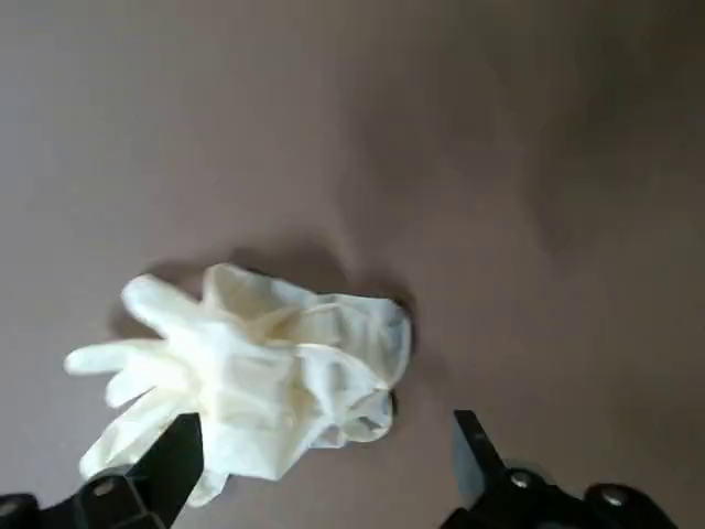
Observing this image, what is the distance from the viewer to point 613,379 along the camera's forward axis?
0.226 m

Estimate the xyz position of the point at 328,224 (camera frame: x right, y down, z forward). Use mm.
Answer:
(-13, -21, 213)

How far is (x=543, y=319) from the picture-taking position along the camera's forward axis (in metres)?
0.220

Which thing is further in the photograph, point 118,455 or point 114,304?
point 114,304

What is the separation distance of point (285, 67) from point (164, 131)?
0.217 feet

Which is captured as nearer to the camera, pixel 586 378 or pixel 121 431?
pixel 121 431

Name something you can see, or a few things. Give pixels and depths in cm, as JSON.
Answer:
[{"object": "wad", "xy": [255, 376], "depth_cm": 19.0}]

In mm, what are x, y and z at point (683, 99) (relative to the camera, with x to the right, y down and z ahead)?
(153, -78, 197)

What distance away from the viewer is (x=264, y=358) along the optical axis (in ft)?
0.618

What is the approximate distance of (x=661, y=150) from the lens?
202 millimetres

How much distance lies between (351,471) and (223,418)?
8.9 centimetres

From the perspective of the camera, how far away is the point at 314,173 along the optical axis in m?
0.208

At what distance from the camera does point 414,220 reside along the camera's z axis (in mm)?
212

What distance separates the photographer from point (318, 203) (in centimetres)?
21.1

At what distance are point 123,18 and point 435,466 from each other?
27.7 cm

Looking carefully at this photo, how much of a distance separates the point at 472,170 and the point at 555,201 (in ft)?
0.145

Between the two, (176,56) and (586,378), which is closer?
(176,56)

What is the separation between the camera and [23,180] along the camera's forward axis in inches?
8.32
